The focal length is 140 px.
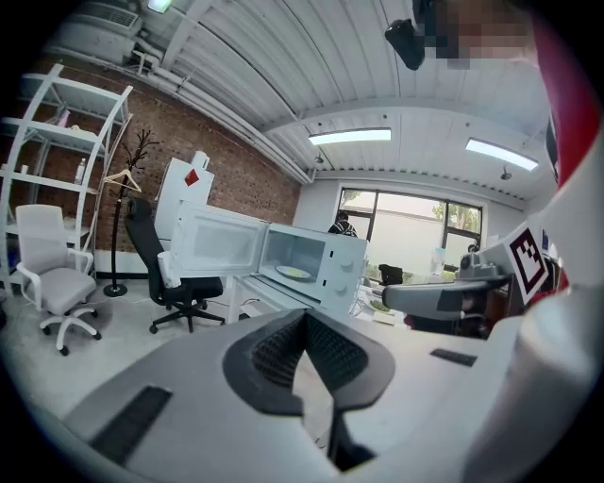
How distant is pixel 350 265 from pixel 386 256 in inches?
113.87

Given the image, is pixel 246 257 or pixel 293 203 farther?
pixel 293 203

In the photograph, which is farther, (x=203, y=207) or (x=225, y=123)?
(x=225, y=123)

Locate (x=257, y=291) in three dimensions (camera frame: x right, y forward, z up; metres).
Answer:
(-0.179, 0.512, -0.211)

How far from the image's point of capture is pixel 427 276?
230.1 centimetres

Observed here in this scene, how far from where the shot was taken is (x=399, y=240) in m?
2.662

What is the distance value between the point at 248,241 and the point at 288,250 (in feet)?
0.858

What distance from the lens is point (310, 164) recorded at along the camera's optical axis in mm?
3260

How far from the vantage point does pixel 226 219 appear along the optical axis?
0.450 m

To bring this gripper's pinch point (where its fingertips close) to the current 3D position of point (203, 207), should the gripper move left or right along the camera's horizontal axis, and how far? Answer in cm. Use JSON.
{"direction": "left", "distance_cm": 31.5}

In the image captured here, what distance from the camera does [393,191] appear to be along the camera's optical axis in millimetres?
2776

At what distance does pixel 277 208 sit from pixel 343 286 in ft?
9.987

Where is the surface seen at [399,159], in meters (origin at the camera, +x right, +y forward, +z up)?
(1.775, 2.147, 1.418)

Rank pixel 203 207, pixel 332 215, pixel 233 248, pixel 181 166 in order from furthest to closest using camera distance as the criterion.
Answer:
pixel 332 215
pixel 181 166
pixel 233 248
pixel 203 207

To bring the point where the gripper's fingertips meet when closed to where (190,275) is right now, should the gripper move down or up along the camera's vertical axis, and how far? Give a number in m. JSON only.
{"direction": "down", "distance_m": 0.072}

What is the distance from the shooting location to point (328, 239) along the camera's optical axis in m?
0.456

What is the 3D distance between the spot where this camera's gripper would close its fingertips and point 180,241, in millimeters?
433

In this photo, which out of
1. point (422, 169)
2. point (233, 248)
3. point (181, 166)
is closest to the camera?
point (233, 248)

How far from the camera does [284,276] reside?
54.0cm

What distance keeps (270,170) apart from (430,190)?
3.368m

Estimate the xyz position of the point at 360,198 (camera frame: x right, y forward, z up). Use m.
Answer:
(1.324, 3.149, 0.891)

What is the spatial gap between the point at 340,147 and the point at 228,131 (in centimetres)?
199.0

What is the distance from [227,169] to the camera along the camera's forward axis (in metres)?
2.084

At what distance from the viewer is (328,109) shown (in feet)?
4.839

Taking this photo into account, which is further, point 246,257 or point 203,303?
point 203,303

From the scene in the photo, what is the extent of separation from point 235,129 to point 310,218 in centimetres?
248.0

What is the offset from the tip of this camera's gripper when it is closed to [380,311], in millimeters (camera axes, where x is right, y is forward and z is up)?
(282, 350, -231)
